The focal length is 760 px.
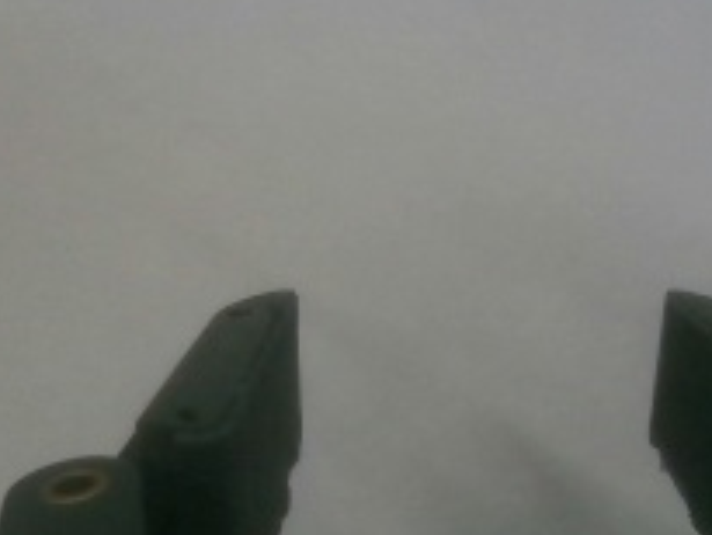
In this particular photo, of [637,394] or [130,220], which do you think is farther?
[130,220]

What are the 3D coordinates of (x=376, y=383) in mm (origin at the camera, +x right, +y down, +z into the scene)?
(5, 24, 156)

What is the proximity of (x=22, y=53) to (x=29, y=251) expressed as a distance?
0.223 feet

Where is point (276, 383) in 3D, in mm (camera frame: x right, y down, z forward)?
(-9, 14, 89)

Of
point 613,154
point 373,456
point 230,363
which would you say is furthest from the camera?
point 613,154

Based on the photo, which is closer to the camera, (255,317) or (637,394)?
(255,317)

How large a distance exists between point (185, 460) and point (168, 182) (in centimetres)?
12.9

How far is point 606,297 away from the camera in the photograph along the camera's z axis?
0.16 m

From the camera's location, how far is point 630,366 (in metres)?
0.15

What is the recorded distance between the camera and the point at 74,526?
63 millimetres

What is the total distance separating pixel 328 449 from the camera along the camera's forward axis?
0.15 m

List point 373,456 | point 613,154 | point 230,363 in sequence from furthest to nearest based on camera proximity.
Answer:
point 613,154 → point 373,456 → point 230,363

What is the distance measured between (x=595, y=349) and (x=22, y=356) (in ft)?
0.40

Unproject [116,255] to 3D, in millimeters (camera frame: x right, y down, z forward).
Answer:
(-55, -3, 180)

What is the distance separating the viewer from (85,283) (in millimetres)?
177

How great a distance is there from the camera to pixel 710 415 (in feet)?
0.28

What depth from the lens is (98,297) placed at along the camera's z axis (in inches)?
6.88

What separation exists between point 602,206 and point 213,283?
0.09m

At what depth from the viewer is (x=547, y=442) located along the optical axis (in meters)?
0.14

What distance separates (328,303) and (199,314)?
29mm

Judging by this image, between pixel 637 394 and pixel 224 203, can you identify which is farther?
pixel 224 203

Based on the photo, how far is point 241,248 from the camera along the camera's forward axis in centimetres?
17.8

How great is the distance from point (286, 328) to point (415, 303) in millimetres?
72
